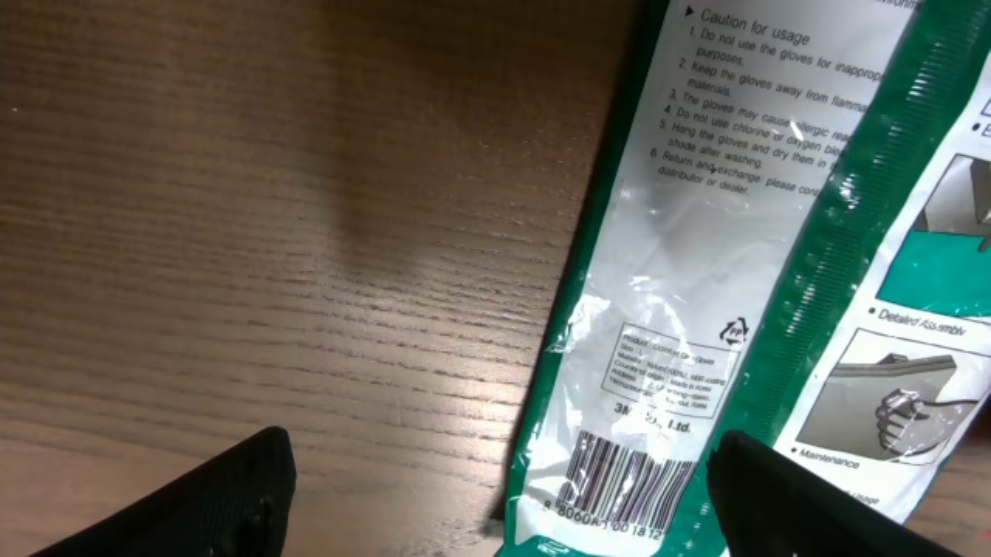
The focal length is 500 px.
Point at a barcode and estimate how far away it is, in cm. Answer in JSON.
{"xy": [624, 488], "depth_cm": 15.2}
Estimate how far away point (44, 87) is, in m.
0.124
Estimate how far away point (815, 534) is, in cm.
6.4
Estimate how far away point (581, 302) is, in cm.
13.9
